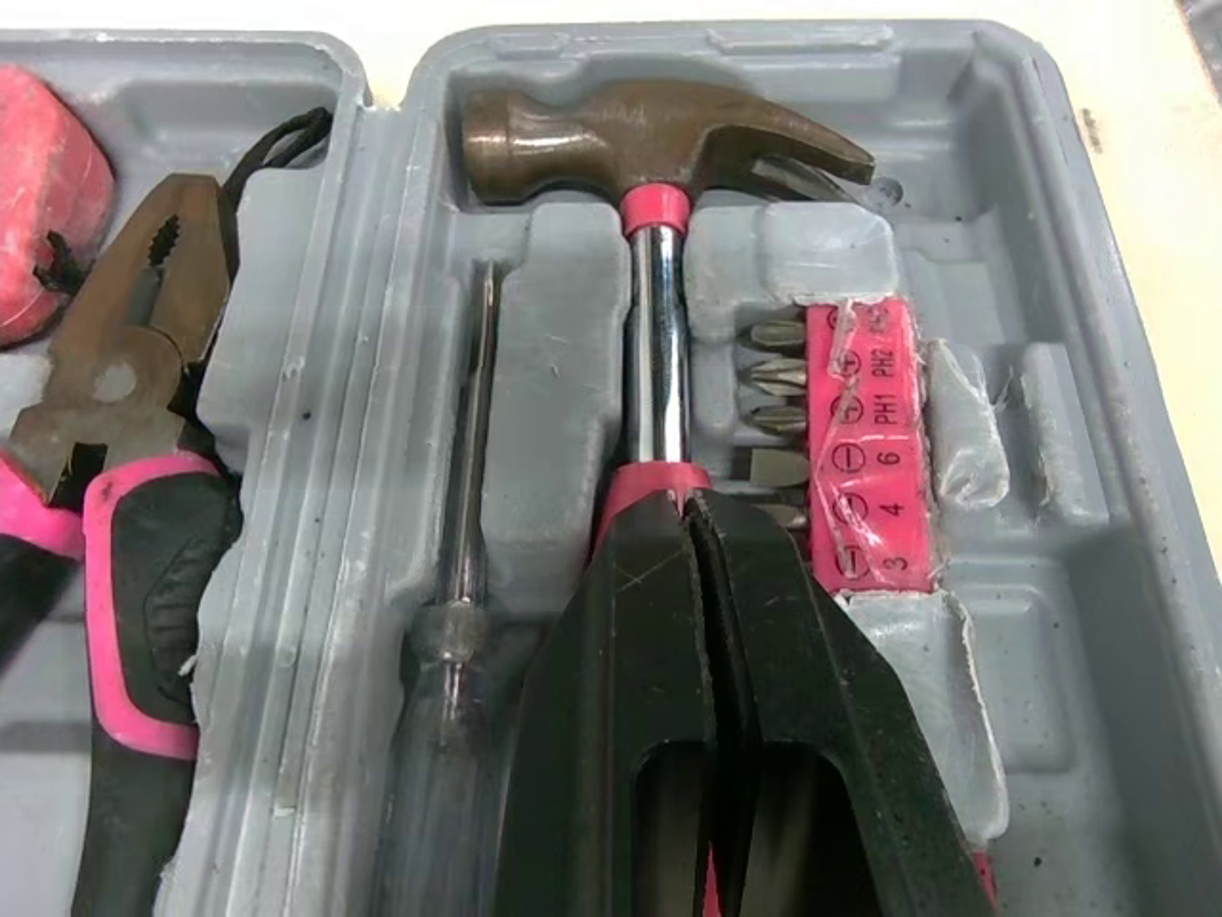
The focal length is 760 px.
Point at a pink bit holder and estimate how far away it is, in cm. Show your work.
Pixel: (867, 459)
Endpoints: (808, 450), (924, 443)
Apparent size = √((924 - 808)² + (450 - 443)²) = 116 px
Actual size ≈ 1.6 cm
Distance from the camera = focal length × actual size / apparent size = 760 × 1.6 / 116 = 10.5 cm
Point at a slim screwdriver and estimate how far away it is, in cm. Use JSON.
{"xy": [474, 478], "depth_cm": 11.0}
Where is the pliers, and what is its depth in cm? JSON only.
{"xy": [115, 325], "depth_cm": 11.9}
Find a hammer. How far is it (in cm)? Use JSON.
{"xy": [657, 142], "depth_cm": 12.8}
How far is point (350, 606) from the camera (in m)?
0.098
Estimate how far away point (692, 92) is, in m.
0.132
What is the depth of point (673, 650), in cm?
6.5
